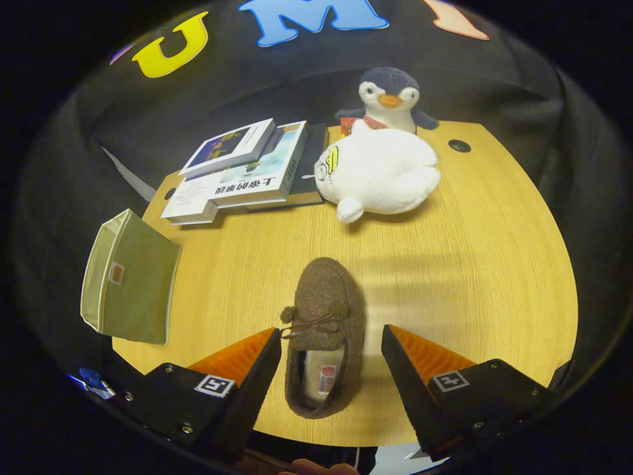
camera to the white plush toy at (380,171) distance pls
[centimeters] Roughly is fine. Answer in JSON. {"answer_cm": 26}
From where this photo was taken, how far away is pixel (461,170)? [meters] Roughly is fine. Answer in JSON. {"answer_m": 0.36}
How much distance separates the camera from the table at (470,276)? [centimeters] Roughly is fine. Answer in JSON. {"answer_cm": 25}
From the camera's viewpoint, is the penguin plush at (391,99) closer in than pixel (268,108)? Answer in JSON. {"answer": true}
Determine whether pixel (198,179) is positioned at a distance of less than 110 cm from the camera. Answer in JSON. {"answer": true}
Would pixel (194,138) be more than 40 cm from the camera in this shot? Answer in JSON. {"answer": true}
